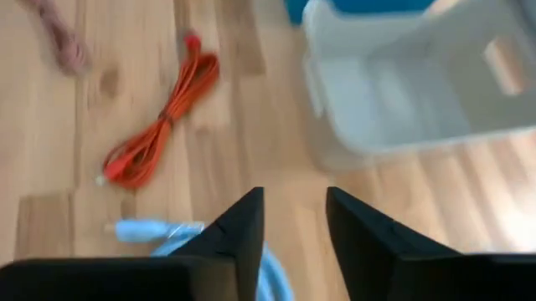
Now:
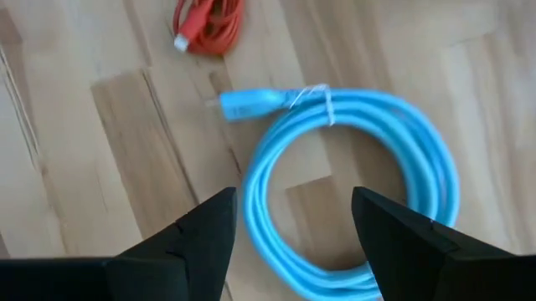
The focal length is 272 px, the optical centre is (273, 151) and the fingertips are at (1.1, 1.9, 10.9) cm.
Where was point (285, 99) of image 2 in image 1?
[167, 231]
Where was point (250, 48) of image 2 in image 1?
[159, 185]
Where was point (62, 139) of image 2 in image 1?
out of view
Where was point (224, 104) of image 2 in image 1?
[117, 229]
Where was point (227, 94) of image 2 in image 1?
[124, 221]
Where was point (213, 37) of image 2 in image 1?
[130, 176]
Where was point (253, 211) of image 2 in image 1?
out of view
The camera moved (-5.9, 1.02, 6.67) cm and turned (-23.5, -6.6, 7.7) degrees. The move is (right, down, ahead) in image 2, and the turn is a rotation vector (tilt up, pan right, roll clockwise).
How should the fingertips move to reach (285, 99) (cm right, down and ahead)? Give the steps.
Same point in image 1: (167, 231)
Lens distortion: small
With the camera's turn undone = (167, 231) rotated by (23.5, 6.6, -7.7) degrees = (209, 127)
Disparity in x = 209 − 285 = -76 px
Pixels from centre = 209 − 273 = -64 px
Depth = (focal length × move right − pixels from centre × move ahead) / disparity = (272 × (-5.9) − (-64) × 6.67) / (-76) = (-1604.8 − (-426.88)) / (-76) = -1177.92 / (-76) = 15.5 cm
Right of the camera = (x − centre x) × depth / focal length = (285 − 273) × 15.5 / 272 = 0.7 cm
Down from the camera = (y − centre y) × depth / focal length = (99 − 151) × 15.5 / 272 = -3.0 cm
From the fingertips = (right, down, depth) − fingertips = (0.7, -3.0, 15.5) − (1.1, 1.9, 10.9) = (-0.4, -4.9, 4.6) cm
If I closed now, would that point be between the fingertips? no
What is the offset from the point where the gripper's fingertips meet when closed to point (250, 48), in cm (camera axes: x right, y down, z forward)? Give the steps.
Same point in image 1: (159, 185)
Lens distortion: small
With the camera's turn undone = (159, 185) rotated by (23.5, 6.6, -7.7) degrees = (190, 85)
Disparity in x = 190 − 250 = -60 px
Pixels from centre = 190 − 273 = -83 px
Depth = (focal length × move right − pixels from centre × move ahead) / disparity = (272 × (-5.9) − (-83) × 6.67) / (-60) = (-1604.8 − (-553.61)) / (-60) = -1051.19 / (-60) = 17.5 cm
Right of the camera = (x − centre x) × depth / focal length = (250 − 273) × 17.5 / 272 = -1.5 cm
Down from the camera = (y − centre y) × depth / focal length = (48 − 151) × 17.5 / 272 = -6.6 cm
From the fingertips = (right, down, depth) − fingertips = (-1.5, -6.6, 17.5) − (1.1, 1.9, 10.9) = (-2.6, -8.5, 6.6) cm
If I closed now, would that point be between the fingertips? no
